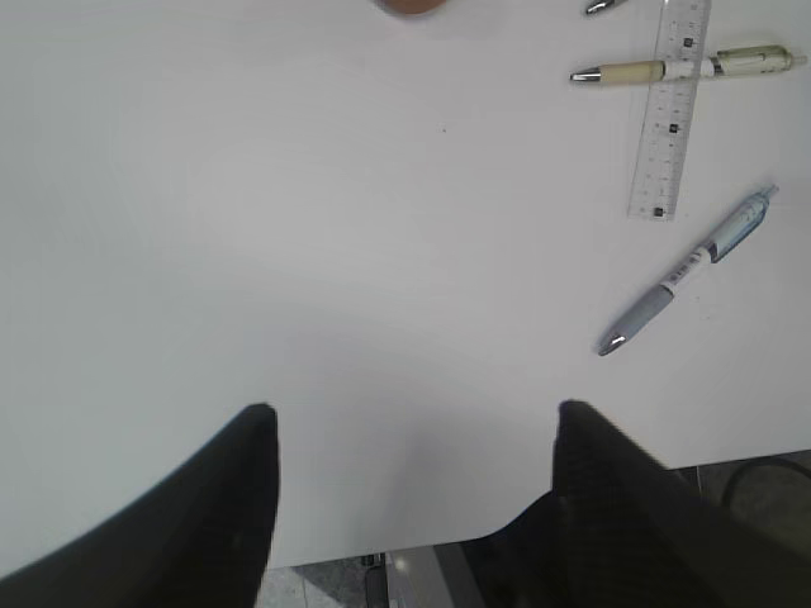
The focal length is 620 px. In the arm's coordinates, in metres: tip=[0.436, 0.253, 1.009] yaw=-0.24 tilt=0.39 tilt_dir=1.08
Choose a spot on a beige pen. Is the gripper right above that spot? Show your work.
Beige pen: pixel (755, 60)
Where the gripper would land: (371, 340)
Gap right in the image ~ 0.228 m
Gap up in the image ~ 0.169 m
Image right, in the arm's axes = (cos(yaw), sin(yaw)) = (cos(-0.24), sin(-0.24)) = (0.971, -0.238)
Image up, in the arm's axes = (-sin(yaw), cos(yaw)) = (0.238, 0.971)
Move = gap right * image right + gap up * image up = 0.228 * (0.971, -0.238) + 0.169 * (0.238, 0.971) = (0.262, 0.110) m
Goal = tip + move = (0.436, 0.253) + (0.262, 0.110) = (0.698, 0.363) m
Length of the move = sqrt(0.262**2 + 0.110**2) = 0.284 m
Lined up (within 0.02 m)? 0.284 >= 0.02, so no
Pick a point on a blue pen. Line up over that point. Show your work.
Blue pen: pixel (750, 212)
Where the gripper would land: (371, 340)
Gap right in the image ~ 0.225 m
Gap up in the image ~ 0.078 m
Image right, in the arm's axes = (cos(yaw), sin(yaw)) = (cos(-0.24), sin(-0.24)) = (0.971, -0.238)
Image up, in the arm's axes = (-sin(yaw), cos(yaw)) = (0.238, 0.971)
Move = gap right * image right + gap up * image up = 0.225 * (0.971, -0.238) + 0.078 * (0.238, 0.971) = (0.237, 0.022) m
Goal = tip + move = (0.436, 0.253) + (0.237, 0.022) = (0.673, 0.275) m
Length of the move = sqrt(0.237**2 + 0.022**2) = 0.238 m
Lined up before the move (within 0.02 m)? 0.238 >= 0.02, so no
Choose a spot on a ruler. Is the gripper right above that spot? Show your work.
Ruler: pixel (682, 22)
Where the gripper would land: (371, 340)
Gap right in the image ~ 0.185 m
Gap up in the image ~ 0.191 m
Image right, in the arm's axes = (cos(yaw), sin(yaw)) = (cos(-0.24), sin(-0.24)) = (0.971, -0.238)
Image up, in the arm's axes = (-sin(yaw), cos(yaw)) = (0.238, 0.971)
Move = gap right * image right + gap up * image up = 0.185 * (0.971, -0.238) + 0.191 * (0.238, 0.971) = (0.225, 0.141) m
Goal = tip + move = (0.436, 0.253) + (0.225, 0.141) = (0.661, 0.394) m
Length of the move = sqrt(0.225**2 + 0.141**2) = 0.266 m
Lined up (within 0.02 m)? 0.266 >= 0.02, so no
